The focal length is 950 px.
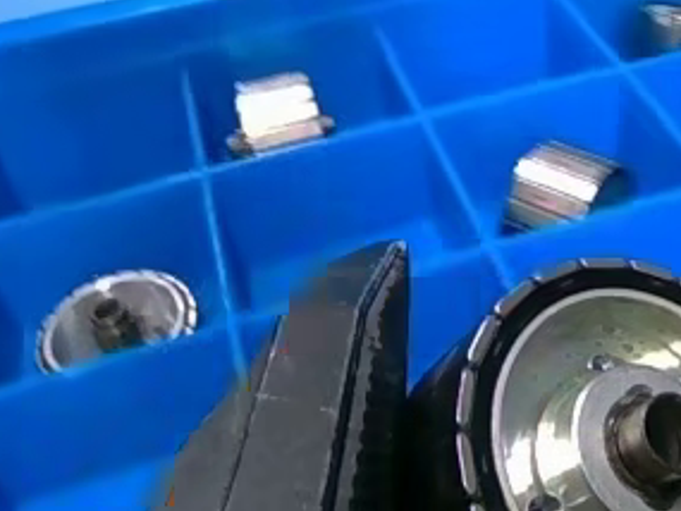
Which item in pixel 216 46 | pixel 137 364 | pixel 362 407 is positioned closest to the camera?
pixel 362 407

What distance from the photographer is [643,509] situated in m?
0.077

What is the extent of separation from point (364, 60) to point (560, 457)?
19.5cm

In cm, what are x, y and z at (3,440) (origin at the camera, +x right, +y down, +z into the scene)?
(-6.3, 3.5, 19.3)

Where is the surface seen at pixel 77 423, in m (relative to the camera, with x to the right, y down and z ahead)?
(-0.050, 0.032, 0.196)

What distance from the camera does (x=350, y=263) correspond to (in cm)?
8.9

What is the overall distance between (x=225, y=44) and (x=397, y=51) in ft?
0.154

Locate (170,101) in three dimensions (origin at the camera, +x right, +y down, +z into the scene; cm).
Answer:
(-4.5, -4.1, 25.7)

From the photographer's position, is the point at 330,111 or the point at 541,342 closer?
the point at 541,342

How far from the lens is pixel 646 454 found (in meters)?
0.076

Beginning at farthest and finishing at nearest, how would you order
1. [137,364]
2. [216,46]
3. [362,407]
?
[216,46] → [137,364] → [362,407]

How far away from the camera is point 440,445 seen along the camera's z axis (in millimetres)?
82

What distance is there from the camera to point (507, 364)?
3.26 inches

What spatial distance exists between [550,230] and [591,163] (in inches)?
0.91

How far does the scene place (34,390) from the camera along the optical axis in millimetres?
188

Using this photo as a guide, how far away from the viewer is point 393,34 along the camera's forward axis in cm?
25.9

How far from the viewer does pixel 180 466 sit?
69mm

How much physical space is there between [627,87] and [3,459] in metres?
0.162

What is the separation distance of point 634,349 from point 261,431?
0.125 feet

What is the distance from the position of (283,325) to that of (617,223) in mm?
138

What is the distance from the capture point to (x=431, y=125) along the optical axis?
22.5cm

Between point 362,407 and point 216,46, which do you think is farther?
point 216,46

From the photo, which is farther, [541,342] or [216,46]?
[216,46]
